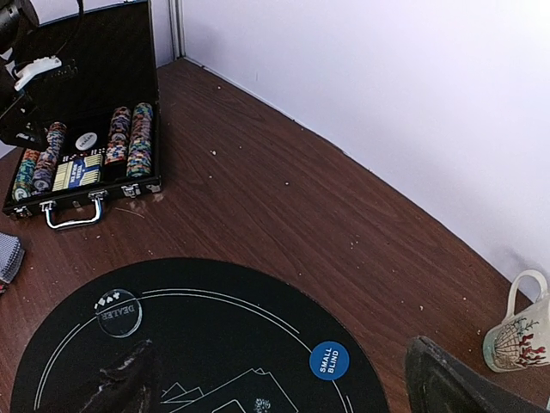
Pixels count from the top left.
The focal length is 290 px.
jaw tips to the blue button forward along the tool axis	0.149 metres
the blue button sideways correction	Right 0.058 metres
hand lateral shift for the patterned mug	Right 0.304 metres
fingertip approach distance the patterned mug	0.102 metres
